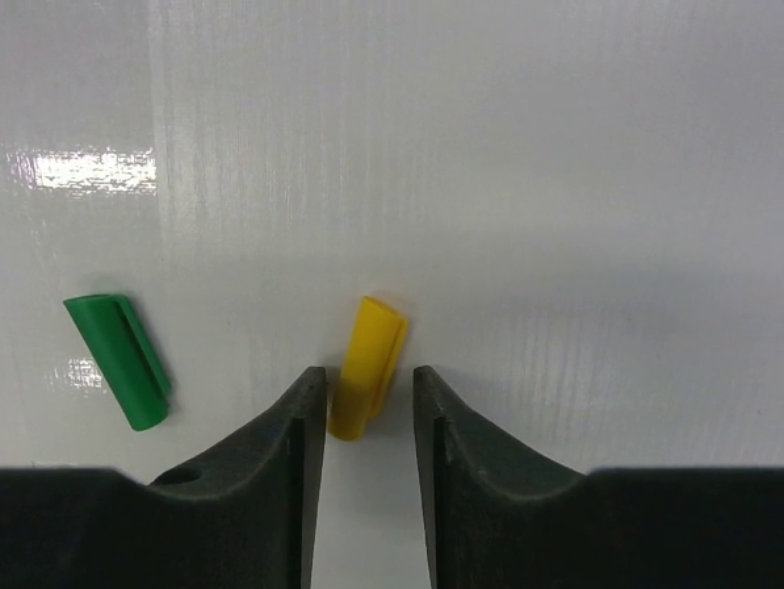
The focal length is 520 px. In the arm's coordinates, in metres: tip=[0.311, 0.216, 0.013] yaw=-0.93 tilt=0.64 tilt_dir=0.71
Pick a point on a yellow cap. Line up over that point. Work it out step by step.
Yellow cap: at (380, 329)
Where the gripper would land: (368, 377)
Gap right in the image ≈ 0.003 m
Gap up in the image ≈ 0.016 m
Image right, in the arm's axes = (cos(yaw), sin(yaw)) = (cos(-0.93), sin(-0.93)) = (0.598, -0.802)
Image up, in the arm's axes = (-sin(yaw), cos(yaw)) = (0.802, 0.598)
Move = gap right × image right + gap up × image up = 0.003 × (0.598, -0.802) + 0.016 × (0.802, 0.598) = (0.015, 0.007) m
New position = tip + move = (0.311, 0.216) + (0.015, 0.007) = (0.326, 0.223) m
Length of the move = √(0.015² + 0.007²) = 0.017 m
Already lined up (within 0.02 m)? 0.017 < 0.02, so yes
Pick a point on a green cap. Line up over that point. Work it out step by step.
Green cap: at (105, 318)
Where the gripper would land: (368, 377)
Gap right in the image ≈ -0.071 m
Gap up in the image ≈ 0.019 m
Image right, in the arm's axes = (cos(yaw), sin(yaw)) = (cos(-0.93), sin(-0.93)) = (0.598, -0.802)
Image up, in the arm's axes = (-sin(yaw), cos(yaw)) = (0.802, 0.598)
Move = gap right × image right + gap up × image up = -0.071 × (0.598, -0.802) + 0.019 × (0.802, 0.598) = (-0.027, 0.068) m
New position = tip + move = (0.311, 0.216) + (-0.027, 0.068) = (0.284, 0.284) m
Length of the move = √((-0.027)² + 0.068²) = 0.073 m
Already lined up (within 0.02 m)? 0.073 ≥ 0.02, so no
